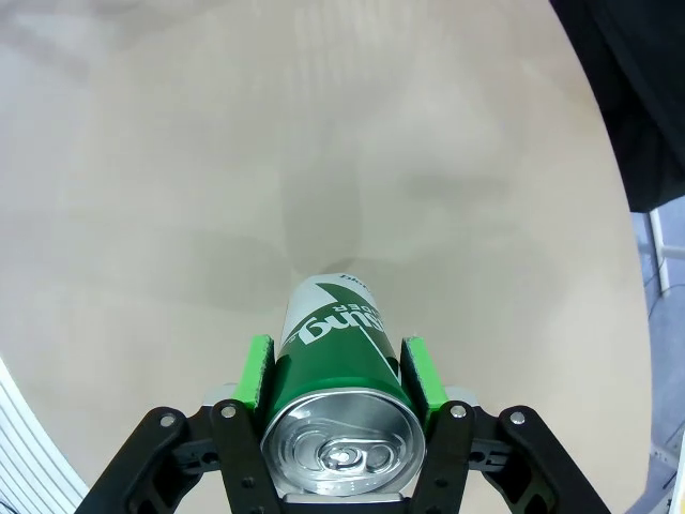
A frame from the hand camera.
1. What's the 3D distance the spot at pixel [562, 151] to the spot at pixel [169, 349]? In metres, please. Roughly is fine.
0.38 meters
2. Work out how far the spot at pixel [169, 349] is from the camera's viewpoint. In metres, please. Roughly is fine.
0.27 meters
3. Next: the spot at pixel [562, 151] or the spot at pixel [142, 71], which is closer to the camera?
the spot at pixel [142, 71]
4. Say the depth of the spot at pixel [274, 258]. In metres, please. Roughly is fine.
0.27 meters
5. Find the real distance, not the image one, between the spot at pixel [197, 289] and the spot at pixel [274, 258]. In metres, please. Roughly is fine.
0.06 meters
